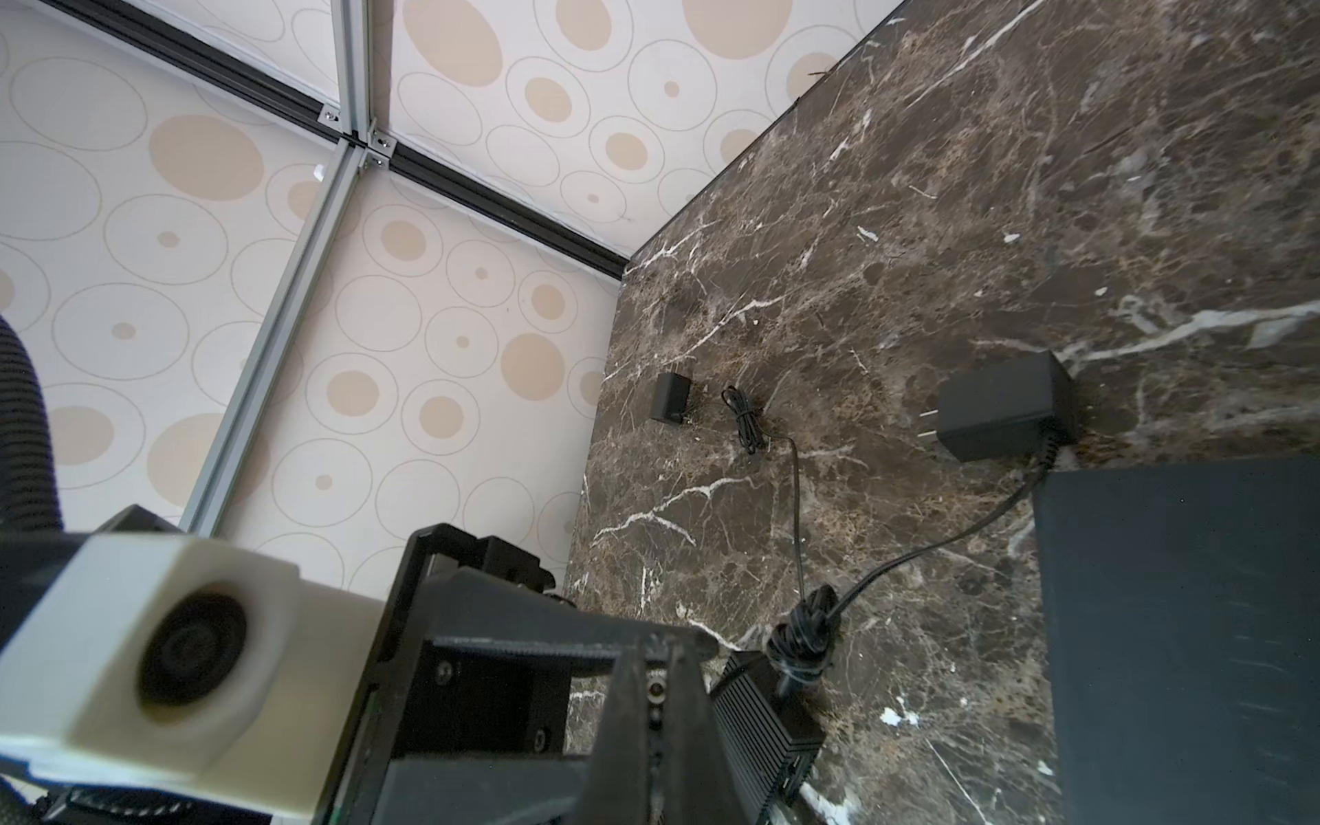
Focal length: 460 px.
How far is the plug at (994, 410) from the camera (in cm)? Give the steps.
Physical size: about 4.1 cm
Endpoints: (984, 367), (1006, 455)
Apparent size = sqrt((1006 - 984)^2 + (455 - 367)^2) = 91 px
Distance from the camera = focal length * physical size / apparent size = 460 * 4.1 / 91 = 20.7 cm
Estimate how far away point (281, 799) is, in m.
0.11
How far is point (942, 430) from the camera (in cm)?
23.3
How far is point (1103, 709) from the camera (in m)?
0.16
